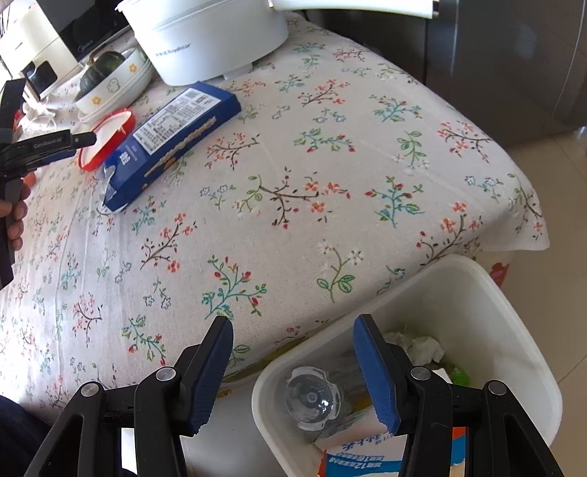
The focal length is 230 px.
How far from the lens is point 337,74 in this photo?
265 millimetres

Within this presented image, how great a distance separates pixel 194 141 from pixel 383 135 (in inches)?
7.49

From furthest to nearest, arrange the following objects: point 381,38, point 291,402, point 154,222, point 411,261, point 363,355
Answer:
point 381,38
point 154,222
point 291,402
point 411,261
point 363,355

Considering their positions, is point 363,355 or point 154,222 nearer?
point 363,355

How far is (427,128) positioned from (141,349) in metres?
0.303

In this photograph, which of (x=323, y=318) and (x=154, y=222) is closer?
(x=323, y=318)

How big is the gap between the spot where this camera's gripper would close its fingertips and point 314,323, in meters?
0.035

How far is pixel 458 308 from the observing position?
23.2 cm

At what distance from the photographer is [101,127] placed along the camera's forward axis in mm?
331

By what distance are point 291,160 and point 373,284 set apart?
0.401 ft

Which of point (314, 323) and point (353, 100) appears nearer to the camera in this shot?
point (314, 323)

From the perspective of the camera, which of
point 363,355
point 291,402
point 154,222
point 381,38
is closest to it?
point 363,355

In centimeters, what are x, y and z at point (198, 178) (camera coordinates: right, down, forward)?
(-8.9, -6.2, 23.0)

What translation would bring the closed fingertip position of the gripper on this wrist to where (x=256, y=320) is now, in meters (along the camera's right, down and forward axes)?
(-0.024, 0.011, 0.032)

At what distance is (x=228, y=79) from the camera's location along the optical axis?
312 millimetres

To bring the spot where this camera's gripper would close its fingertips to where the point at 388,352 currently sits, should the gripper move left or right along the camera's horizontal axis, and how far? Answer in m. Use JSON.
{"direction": "right", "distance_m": 0.033}

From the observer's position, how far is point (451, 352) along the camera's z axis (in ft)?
0.959

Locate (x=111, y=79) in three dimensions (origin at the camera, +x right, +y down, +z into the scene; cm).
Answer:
(-29.9, -27.2, 29.1)

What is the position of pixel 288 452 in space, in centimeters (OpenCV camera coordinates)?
(-0.5, 16.4, 16.3)

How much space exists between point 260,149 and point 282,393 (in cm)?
21.4

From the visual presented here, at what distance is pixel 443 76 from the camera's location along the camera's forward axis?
0.308 meters

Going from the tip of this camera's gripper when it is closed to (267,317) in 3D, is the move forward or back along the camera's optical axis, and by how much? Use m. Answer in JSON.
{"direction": "forward", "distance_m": 0.032}

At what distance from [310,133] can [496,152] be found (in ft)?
0.569

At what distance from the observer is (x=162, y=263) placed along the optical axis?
197 millimetres

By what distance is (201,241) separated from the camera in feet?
0.646

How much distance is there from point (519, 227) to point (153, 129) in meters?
0.390

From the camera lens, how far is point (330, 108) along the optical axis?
0.236m
